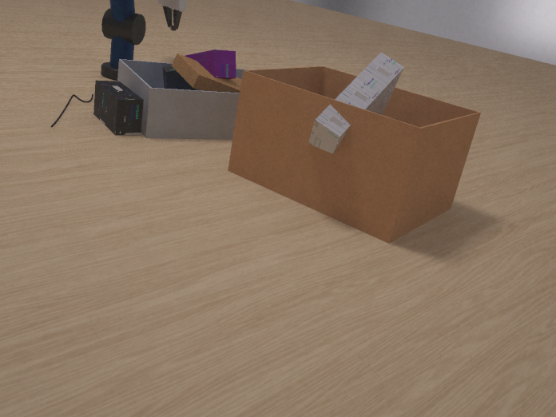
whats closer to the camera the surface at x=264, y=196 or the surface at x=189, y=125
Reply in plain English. That would be the surface at x=264, y=196.
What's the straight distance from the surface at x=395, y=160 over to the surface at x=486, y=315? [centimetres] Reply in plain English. About 30.3cm apart.
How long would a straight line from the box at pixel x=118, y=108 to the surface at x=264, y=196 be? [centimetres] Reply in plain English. Best guess: 42.4cm.
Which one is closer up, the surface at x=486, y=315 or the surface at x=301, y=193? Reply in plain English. It looks like the surface at x=486, y=315 is nearer.
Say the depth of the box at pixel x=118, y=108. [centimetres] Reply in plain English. Around 134.2cm.
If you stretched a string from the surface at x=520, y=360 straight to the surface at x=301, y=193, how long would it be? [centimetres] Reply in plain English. I get 52.2cm.
